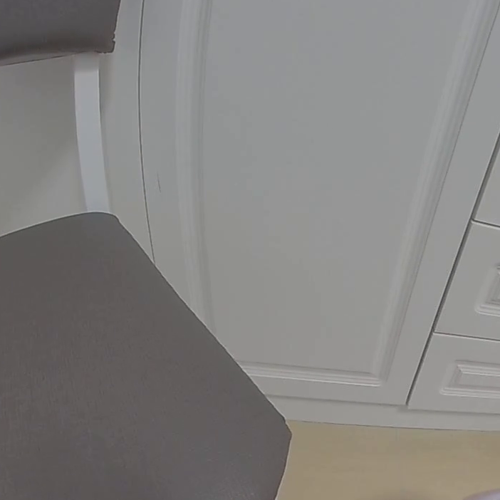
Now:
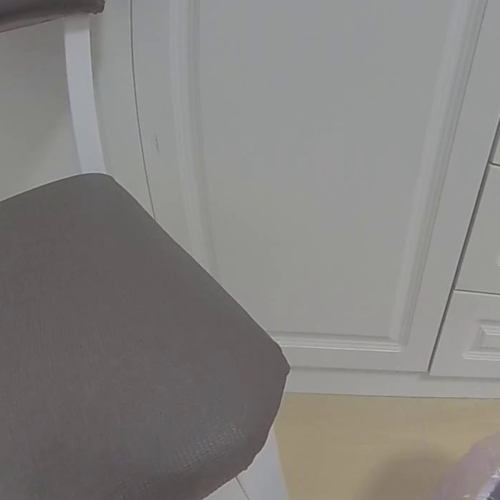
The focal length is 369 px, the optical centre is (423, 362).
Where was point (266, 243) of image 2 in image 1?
[259, 282]
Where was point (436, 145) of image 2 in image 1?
[423, 202]
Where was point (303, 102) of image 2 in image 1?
[301, 156]
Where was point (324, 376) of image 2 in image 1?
[307, 405]
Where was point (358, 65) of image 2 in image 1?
[354, 125]
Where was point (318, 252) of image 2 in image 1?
[307, 293]
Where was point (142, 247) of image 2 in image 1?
[156, 309]
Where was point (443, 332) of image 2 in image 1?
[421, 369]
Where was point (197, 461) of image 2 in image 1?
out of view
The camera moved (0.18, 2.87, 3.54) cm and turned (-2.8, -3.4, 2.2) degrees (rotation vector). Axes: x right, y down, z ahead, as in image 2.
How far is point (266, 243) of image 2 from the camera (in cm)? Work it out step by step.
In image 1: (259, 282)
Lens distortion: too large to triangulate
Depth ≈ 43.4 cm
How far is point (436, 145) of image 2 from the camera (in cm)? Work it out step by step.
In image 1: (423, 202)
Lens distortion: too large to triangulate
Depth ≈ 37.5 cm
